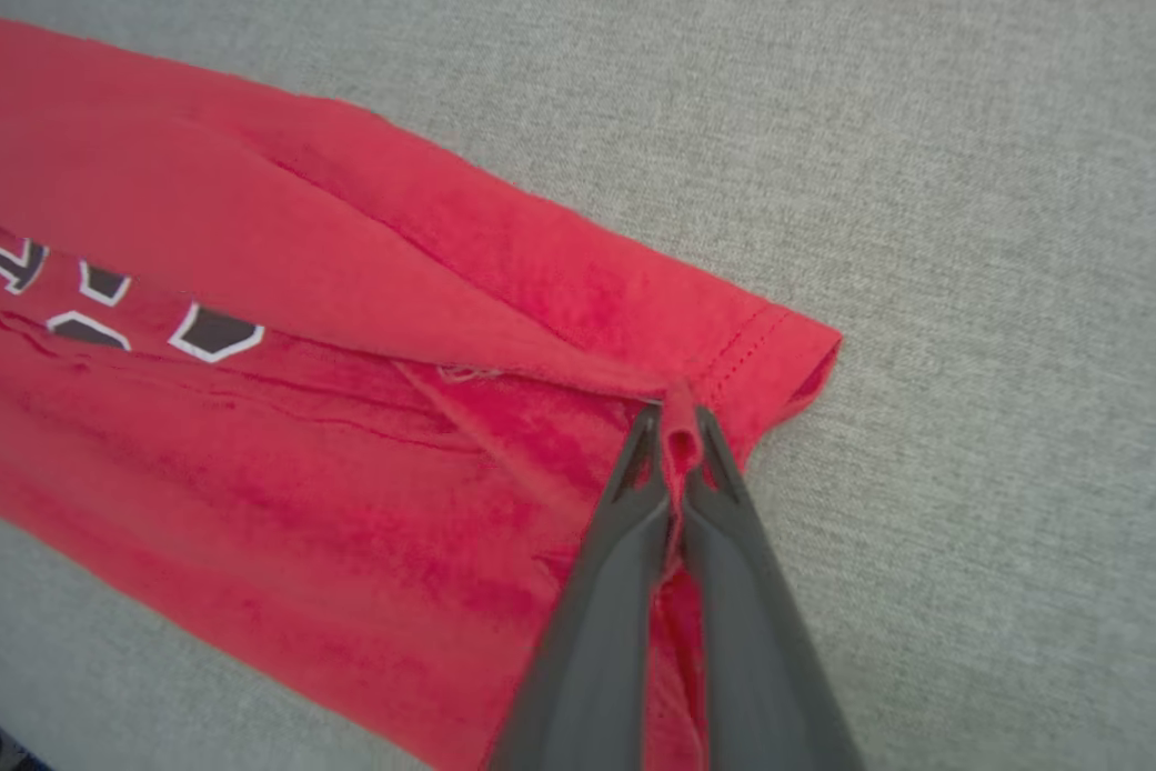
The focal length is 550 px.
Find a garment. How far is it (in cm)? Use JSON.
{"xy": [312, 356], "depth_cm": 14.6}
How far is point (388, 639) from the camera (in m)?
0.130
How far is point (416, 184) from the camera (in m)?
0.142
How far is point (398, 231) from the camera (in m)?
0.142
